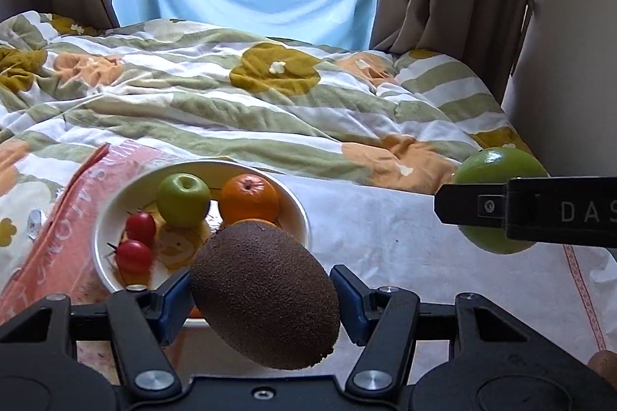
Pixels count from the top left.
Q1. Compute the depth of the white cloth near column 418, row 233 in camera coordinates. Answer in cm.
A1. roughly 38.7 cm

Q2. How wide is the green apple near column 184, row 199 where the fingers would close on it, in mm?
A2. roughly 51 mm

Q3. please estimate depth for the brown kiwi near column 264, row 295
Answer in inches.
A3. roughly 4.5 in

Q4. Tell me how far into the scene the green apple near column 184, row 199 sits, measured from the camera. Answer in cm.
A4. roughly 33.4 cm

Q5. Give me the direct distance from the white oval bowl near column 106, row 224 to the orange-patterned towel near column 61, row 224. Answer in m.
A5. roughly 0.065 m

